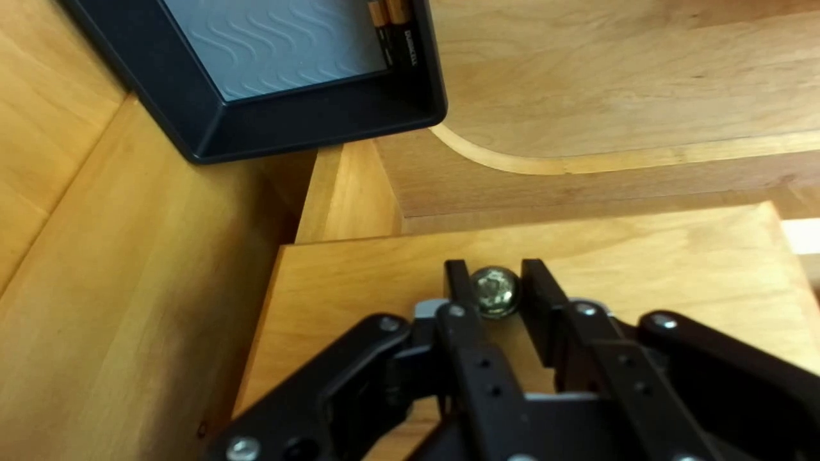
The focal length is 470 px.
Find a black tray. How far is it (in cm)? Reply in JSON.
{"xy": [314, 121], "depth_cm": 29.4}
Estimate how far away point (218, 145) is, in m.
0.303
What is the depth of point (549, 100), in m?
0.334
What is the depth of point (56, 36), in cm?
23.6
